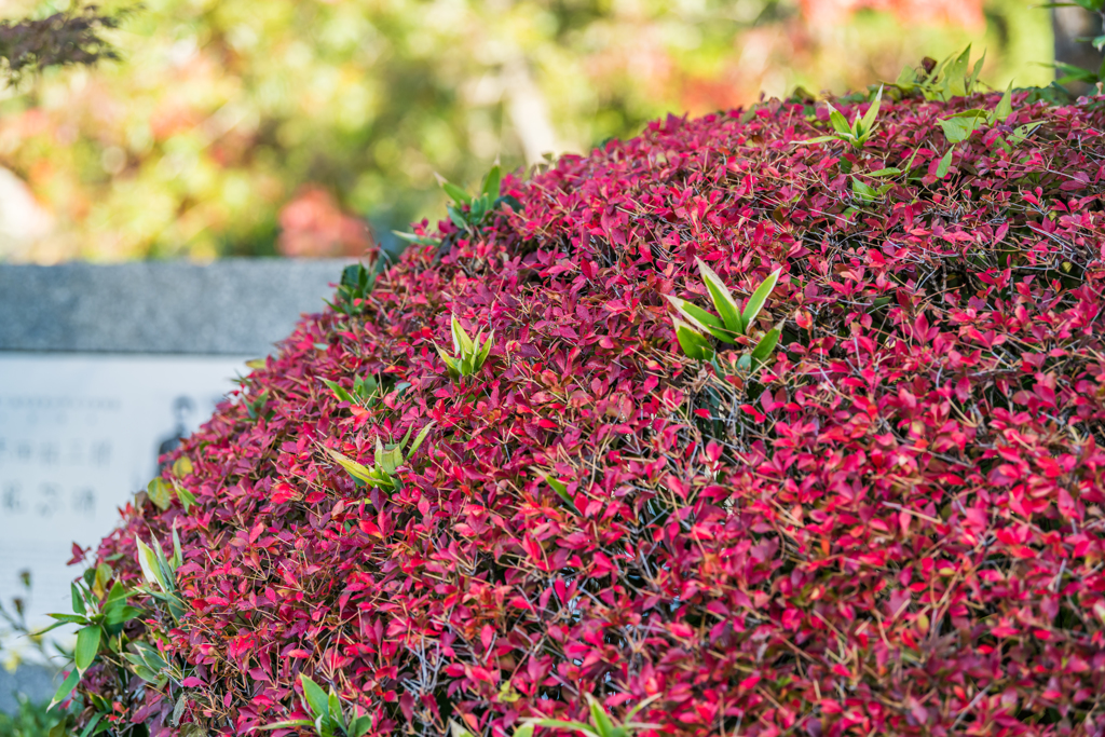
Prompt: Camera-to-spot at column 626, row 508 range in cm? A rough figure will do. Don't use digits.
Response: Eighty-two centimetres.

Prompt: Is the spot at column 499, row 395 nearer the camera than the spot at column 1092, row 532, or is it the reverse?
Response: The spot at column 1092, row 532.

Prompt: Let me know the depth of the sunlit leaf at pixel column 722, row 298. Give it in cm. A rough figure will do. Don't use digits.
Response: Eighty-five centimetres.

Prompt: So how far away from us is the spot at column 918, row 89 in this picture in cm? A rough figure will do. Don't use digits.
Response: One hundred twenty centimetres.

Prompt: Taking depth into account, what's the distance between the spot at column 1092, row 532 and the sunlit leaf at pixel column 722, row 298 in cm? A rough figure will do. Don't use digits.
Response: Thirty-three centimetres.

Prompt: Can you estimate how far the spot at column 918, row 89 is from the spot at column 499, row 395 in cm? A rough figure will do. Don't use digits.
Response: Sixty-seven centimetres.

